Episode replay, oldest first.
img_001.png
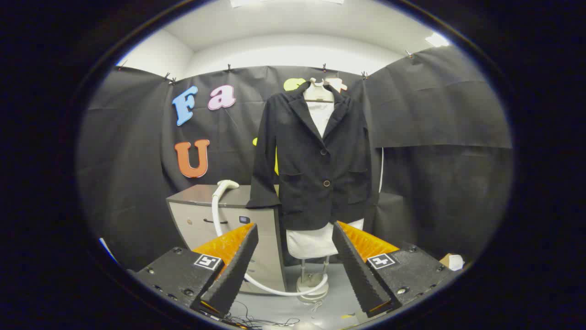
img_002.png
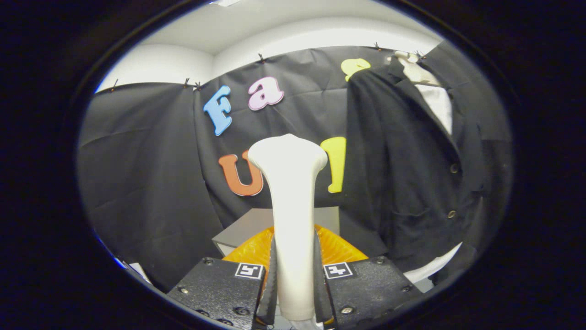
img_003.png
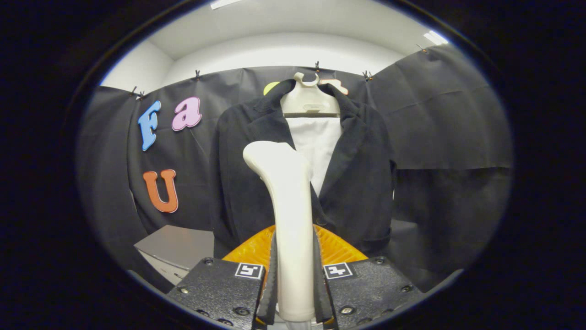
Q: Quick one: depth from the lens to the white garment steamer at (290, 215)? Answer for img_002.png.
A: That's 4 inches.
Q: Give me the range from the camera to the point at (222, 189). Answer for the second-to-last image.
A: About 32 inches from the camera.
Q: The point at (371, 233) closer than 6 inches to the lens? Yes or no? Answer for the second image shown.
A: No
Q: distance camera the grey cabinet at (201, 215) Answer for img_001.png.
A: About 19 inches.
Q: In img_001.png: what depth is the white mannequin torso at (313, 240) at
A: Depth: 20 inches.
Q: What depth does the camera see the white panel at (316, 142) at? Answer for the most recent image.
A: Around 11 inches.
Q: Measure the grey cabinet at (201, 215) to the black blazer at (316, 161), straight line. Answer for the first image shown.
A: Estimated: 21 inches.
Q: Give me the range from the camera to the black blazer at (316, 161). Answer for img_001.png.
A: Approximately 20 inches.
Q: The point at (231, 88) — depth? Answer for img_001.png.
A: Around 34 inches.
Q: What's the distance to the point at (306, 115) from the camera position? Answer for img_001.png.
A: Around 20 inches.
